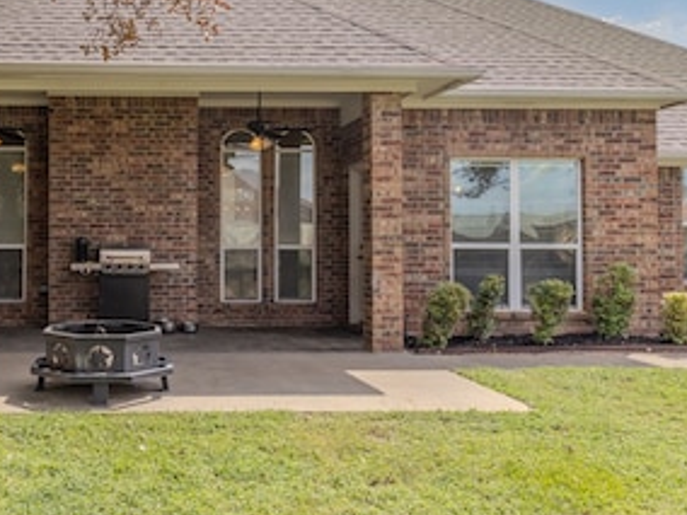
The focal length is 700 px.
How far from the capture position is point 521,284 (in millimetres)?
10263

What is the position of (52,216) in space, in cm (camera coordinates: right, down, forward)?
(-398, -56, 897)

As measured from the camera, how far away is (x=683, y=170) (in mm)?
11668

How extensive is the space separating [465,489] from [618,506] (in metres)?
0.80

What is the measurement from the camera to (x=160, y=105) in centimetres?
929

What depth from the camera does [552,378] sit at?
307 inches

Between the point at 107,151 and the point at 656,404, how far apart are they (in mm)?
6816

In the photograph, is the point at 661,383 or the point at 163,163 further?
the point at 163,163

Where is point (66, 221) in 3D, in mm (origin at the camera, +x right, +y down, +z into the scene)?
(-3789, -492, 9029)

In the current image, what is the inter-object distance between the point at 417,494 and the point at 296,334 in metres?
5.61

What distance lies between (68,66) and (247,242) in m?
4.19

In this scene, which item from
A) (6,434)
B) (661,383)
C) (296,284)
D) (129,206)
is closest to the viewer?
(6,434)

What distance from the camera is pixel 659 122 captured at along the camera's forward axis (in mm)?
12175

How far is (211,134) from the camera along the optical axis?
1053cm

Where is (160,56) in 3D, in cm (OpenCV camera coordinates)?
(-210, -230, 765)

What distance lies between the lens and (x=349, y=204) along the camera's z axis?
1104 cm

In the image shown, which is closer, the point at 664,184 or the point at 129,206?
the point at 129,206

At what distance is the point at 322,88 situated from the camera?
26.9 ft

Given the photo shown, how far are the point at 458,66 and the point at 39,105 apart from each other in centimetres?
600

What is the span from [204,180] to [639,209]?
19.6ft

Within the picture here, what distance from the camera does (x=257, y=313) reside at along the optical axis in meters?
10.7

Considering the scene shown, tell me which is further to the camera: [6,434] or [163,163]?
[163,163]

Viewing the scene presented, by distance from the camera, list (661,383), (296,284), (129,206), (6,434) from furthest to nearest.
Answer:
1. (296,284)
2. (129,206)
3. (661,383)
4. (6,434)
